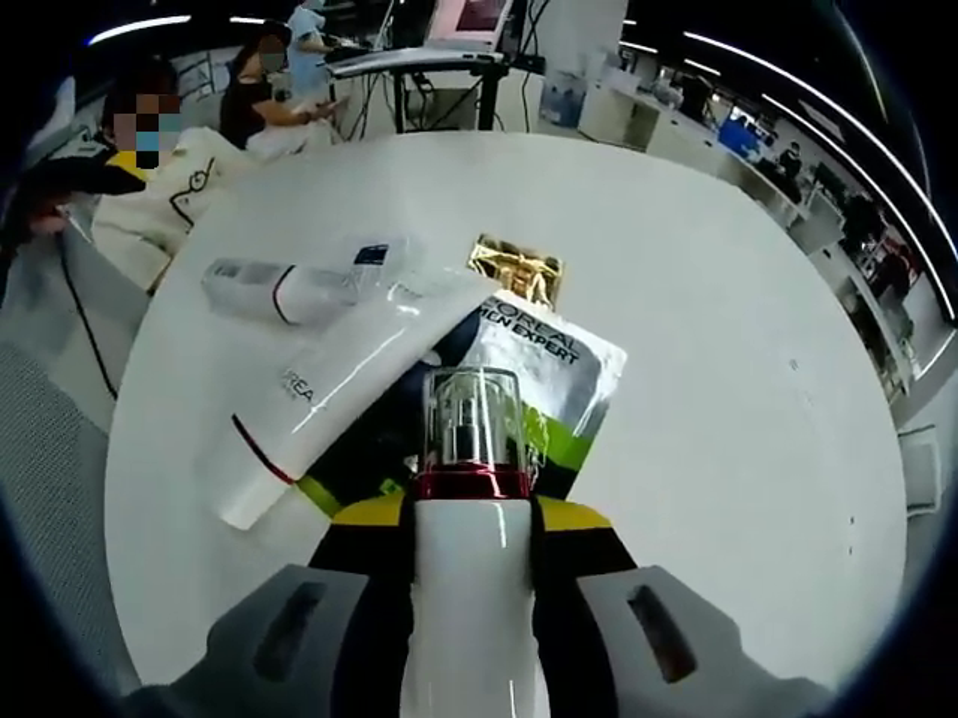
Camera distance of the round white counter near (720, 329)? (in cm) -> Its depth is about 20.7 cm.
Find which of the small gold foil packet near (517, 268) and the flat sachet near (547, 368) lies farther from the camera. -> The small gold foil packet lies farther out.
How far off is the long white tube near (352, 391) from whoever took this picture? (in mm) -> I'd estimate 129 mm.
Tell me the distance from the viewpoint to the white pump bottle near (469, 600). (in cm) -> About 7.3 cm from the camera.
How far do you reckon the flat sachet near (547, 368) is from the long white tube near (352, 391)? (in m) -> roughly 0.098 m
